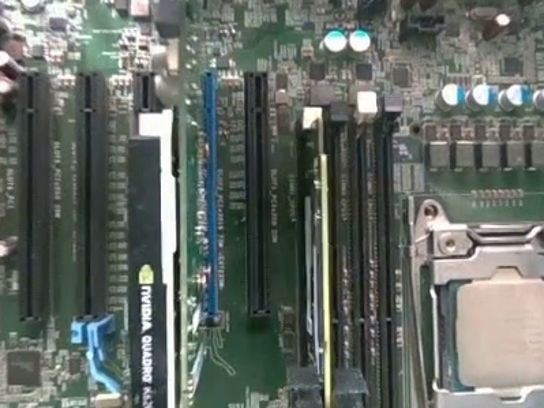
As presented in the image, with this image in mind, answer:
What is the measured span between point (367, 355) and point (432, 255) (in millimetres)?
46

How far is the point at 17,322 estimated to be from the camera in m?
0.203

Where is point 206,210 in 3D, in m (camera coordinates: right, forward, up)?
(-0.024, 0.198, -0.002)

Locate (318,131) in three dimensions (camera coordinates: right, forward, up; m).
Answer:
(0.016, 0.187, 0.025)

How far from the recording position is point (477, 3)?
21.5 cm

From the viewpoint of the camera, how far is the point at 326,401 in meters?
0.133

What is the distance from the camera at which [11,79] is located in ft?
0.665

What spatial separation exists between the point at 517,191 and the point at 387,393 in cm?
9.5

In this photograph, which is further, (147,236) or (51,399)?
(51,399)

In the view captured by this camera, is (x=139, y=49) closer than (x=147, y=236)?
No

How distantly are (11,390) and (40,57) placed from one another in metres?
0.124

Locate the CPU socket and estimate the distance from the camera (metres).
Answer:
(510, 328), 0.206 metres

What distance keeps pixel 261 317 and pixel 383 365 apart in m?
0.050

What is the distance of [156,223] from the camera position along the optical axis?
0.451 ft

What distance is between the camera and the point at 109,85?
0.679 feet

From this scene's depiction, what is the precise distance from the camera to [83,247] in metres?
0.200

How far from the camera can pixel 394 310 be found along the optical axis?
0.209 meters

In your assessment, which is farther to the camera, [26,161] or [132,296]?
[26,161]
